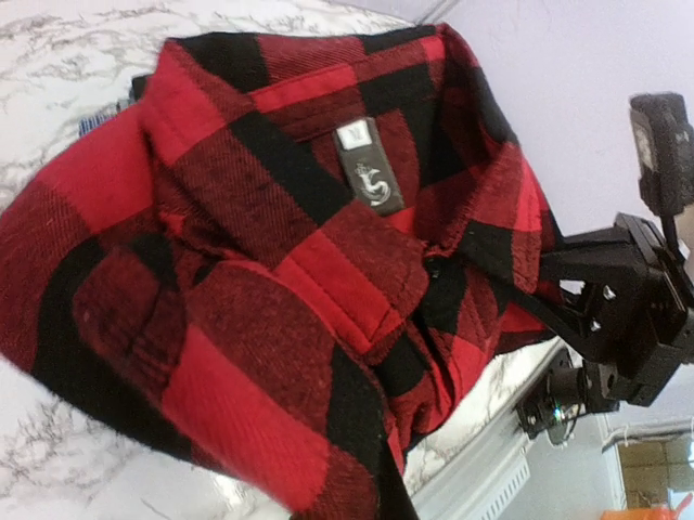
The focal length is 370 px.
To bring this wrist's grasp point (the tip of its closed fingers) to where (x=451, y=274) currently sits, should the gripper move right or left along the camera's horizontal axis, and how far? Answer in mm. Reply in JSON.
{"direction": "right", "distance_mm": 34}

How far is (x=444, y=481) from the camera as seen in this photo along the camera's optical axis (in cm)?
35.2

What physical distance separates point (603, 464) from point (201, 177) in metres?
0.860

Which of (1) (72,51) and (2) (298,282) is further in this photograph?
(1) (72,51)

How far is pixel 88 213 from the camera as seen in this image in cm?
7.5

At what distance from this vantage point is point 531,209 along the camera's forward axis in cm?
14.4

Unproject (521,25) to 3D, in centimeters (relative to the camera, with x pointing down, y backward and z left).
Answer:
(-47.8, -56.2, -33.1)

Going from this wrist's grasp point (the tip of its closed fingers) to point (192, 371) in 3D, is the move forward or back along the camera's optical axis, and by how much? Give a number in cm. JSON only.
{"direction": "back", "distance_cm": 2.6}

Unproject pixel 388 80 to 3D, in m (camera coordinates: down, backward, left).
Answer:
(-0.071, -0.126, -0.013)

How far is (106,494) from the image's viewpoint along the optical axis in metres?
0.192

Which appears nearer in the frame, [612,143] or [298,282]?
[298,282]

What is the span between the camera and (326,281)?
100mm

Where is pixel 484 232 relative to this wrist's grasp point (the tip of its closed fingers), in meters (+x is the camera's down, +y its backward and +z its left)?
(-0.066, -0.037, -0.048)

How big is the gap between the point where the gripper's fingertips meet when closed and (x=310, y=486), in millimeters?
37

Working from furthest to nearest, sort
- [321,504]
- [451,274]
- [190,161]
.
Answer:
1. [451,274]
2. [190,161]
3. [321,504]

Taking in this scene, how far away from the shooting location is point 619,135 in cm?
49.7

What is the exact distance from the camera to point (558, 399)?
0.468m

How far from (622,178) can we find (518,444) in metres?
0.481

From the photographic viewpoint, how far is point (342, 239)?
0.103 metres

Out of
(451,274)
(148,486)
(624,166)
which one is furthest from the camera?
(624,166)

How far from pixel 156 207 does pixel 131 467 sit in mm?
235

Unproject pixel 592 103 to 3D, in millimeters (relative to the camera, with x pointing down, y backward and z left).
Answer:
(-295, -516, -429)

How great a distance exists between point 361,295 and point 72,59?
412 mm

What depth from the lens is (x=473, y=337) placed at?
0.134 metres

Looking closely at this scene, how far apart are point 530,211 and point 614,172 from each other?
563 millimetres

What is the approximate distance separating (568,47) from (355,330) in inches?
27.98

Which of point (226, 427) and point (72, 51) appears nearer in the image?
point (226, 427)
